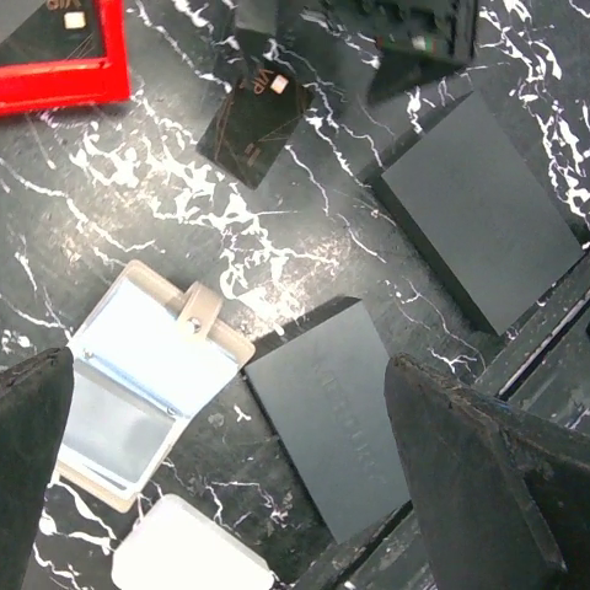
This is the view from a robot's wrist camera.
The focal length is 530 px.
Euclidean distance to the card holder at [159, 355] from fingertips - 211 mm
